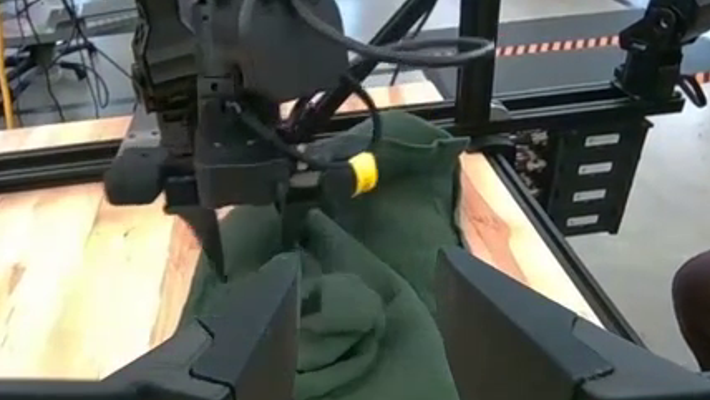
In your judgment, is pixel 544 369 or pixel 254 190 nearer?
pixel 544 369

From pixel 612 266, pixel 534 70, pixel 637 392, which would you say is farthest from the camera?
pixel 534 70

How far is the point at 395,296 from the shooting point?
15.44 inches

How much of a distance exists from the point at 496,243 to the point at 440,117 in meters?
0.248

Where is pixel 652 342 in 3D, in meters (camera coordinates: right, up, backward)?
(0.700, -0.336, -1.311)

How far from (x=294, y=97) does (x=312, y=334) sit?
16.6 cm

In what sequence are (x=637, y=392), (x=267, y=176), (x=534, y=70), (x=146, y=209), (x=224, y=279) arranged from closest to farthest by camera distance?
(x=637, y=392), (x=267, y=176), (x=224, y=279), (x=146, y=209), (x=534, y=70)

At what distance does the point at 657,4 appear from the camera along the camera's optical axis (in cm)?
65.2

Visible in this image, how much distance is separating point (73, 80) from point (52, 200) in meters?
2.488

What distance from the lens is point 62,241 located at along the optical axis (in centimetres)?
55.3

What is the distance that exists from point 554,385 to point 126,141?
697 mm

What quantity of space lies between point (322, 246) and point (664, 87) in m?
0.516

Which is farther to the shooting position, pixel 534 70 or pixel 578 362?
pixel 534 70

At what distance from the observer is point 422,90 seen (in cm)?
80.6

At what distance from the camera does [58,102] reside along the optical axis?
8.301ft

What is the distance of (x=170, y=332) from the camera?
0.448 metres

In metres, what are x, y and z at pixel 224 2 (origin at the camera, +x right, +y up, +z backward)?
(-0.074, 0.112, -0.296)

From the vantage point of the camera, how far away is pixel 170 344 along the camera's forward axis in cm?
6.6

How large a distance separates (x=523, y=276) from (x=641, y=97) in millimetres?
368

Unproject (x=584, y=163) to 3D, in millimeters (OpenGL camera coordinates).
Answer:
(306, 49, -734)

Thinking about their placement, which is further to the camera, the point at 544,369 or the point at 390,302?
the point at 390,302

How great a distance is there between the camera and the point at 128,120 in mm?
752

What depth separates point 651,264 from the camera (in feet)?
5.045
